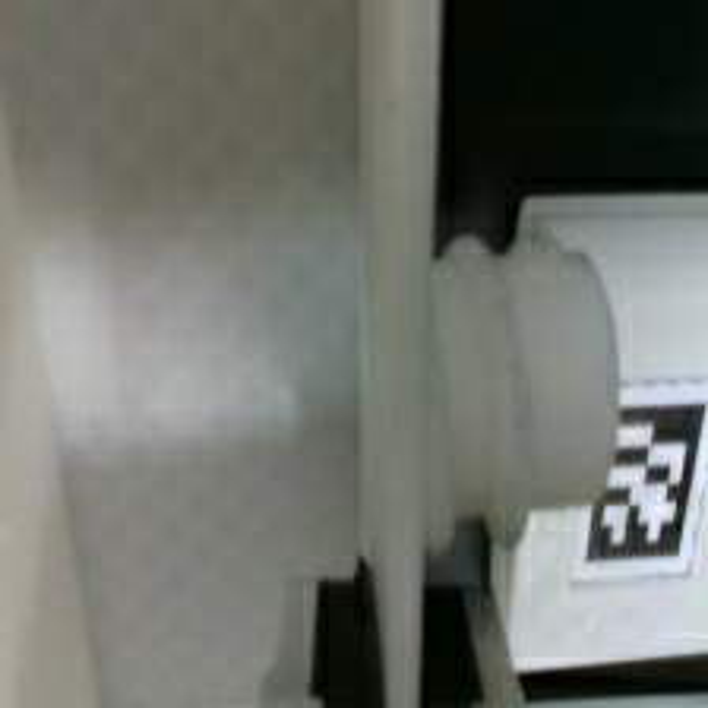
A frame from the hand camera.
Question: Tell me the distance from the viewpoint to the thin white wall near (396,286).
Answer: I'd estimate 4.7 cm.

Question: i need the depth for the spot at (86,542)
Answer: Looks like 10.1 cm.

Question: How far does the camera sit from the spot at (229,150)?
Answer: Roughly 8.5 cm.

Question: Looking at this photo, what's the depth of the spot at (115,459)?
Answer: Estimated at 9.7 cm.

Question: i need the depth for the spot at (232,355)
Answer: Estimated at 9.4 cm.

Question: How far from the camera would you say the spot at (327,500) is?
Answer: Close to 10.3 cm.

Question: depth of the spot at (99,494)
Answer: Depth: 9.9 cm.

